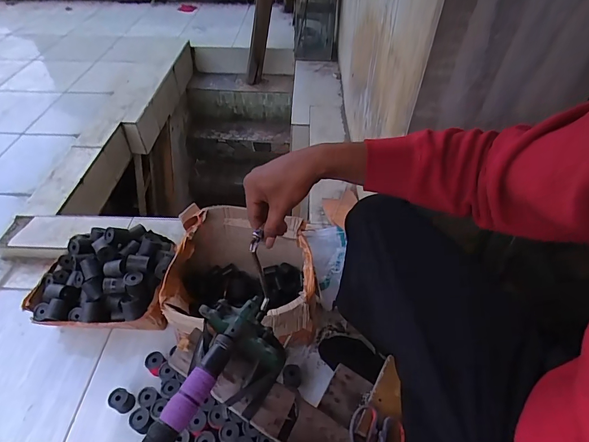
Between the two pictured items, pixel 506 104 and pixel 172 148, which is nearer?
pixel 506 104

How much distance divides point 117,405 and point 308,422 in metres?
0.533

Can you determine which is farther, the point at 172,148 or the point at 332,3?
the point at 172,148

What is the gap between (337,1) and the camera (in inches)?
75.91

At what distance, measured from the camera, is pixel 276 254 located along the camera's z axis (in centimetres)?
102.0

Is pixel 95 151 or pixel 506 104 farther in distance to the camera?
pixel 95 151

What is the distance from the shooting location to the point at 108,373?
0.952 meters

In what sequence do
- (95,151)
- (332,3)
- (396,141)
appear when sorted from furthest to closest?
1. (332,3)
2. (95,151)
3. (396,141)

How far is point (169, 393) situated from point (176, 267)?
290 millimetres

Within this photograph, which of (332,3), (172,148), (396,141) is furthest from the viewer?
(172,148)

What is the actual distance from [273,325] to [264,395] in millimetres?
282

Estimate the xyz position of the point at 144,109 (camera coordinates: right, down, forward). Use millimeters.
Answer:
(-730, -540, 1737)

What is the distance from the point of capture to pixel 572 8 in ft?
1.553

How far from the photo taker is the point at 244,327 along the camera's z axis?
1.648ft

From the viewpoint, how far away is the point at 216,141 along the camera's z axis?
7.899 feet

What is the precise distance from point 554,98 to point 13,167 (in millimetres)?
1917

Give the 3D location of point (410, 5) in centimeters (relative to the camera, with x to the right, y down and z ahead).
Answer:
(20.4, -37.9, 63.4)

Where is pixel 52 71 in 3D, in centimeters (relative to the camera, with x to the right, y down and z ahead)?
(-150.4, -92.5, 221.1)

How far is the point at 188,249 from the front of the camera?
92.5 cm

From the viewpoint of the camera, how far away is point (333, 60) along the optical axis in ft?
6.967

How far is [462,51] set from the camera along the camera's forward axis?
51.8 centimetres

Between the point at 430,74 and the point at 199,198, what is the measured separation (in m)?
2.038

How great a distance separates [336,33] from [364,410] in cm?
207.7
